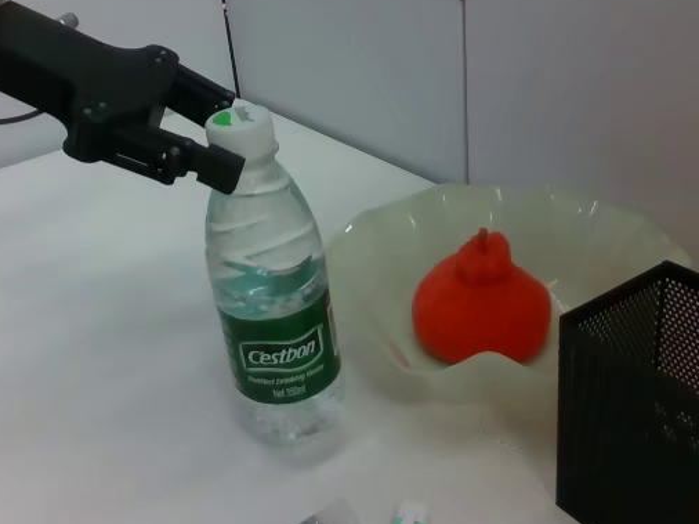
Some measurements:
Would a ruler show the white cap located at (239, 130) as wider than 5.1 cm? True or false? False.
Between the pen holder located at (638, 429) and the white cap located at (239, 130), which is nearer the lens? Between the pen holder located at (638, 429) and the white cap located at (239, 130), the nearer to the camera turns out to be the pen holder.
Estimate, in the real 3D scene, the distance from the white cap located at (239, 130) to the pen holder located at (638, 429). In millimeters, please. The 3D distance between the white cap located at (239, 130) and the pen holder located at (638, 429) comes to 214 mm.
